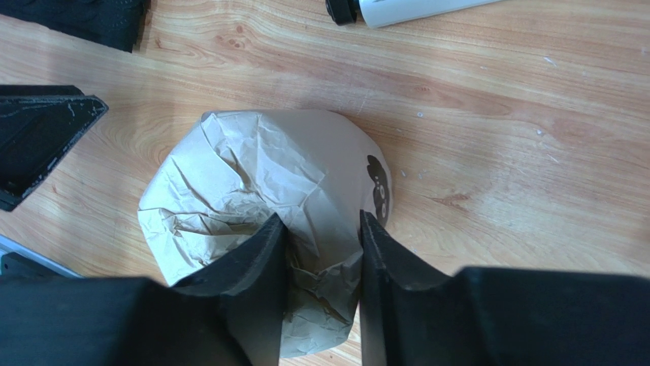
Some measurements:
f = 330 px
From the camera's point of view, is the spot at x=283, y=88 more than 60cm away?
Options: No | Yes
No

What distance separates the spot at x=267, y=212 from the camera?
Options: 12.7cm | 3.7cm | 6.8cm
12.7cm

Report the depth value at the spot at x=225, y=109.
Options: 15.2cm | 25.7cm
25.7cm

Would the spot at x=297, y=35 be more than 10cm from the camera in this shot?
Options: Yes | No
Yes

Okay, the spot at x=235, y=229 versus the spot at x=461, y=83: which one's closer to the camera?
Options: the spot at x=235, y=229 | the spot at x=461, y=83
the spot at x=235, y=229

